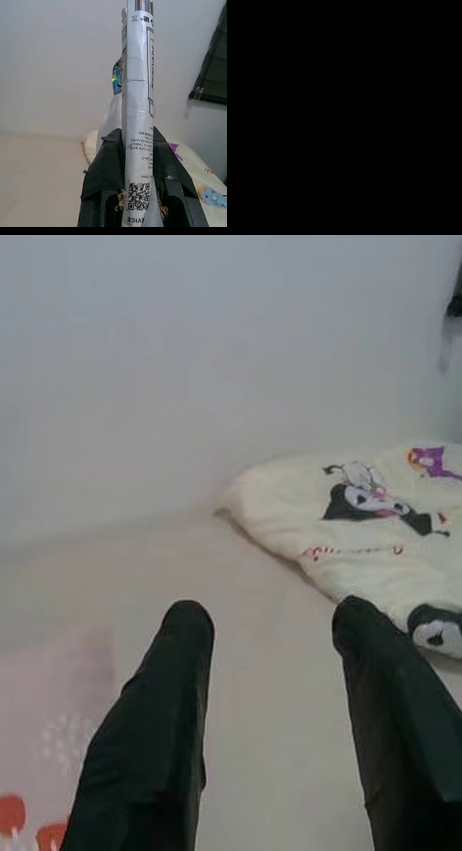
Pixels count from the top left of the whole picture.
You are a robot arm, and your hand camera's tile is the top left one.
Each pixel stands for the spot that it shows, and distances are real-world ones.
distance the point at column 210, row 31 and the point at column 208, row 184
Estimated: 73.1 cm.
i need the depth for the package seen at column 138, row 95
Roughly 8.1 cm from the viewpoint.
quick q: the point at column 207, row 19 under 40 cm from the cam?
nope
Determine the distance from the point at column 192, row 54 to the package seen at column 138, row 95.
Approximately 101.6 cm.
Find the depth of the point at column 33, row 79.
The camera is 81.9 cm from the point at column 33, row 79.
